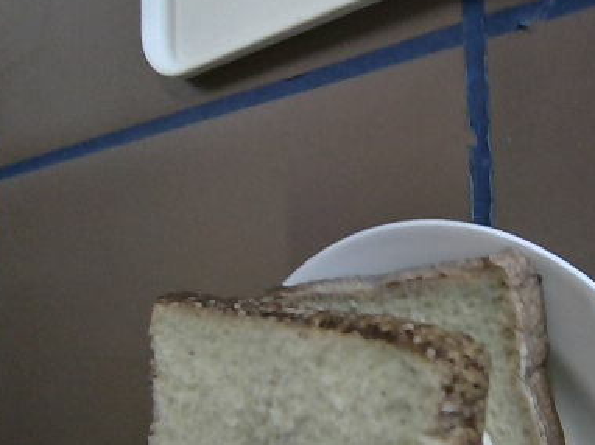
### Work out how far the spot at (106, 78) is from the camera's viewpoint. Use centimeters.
Its depth is about 45.9 centimeters.

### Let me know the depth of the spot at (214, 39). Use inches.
Its depth is about 15.4 inches.

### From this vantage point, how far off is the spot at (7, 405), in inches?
19.6 inches or so.

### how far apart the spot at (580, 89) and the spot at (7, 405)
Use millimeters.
Somewhere around 422 millimeters.

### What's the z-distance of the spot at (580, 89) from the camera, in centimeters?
Around 25.5 centimeters.

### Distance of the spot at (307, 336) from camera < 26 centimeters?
yes

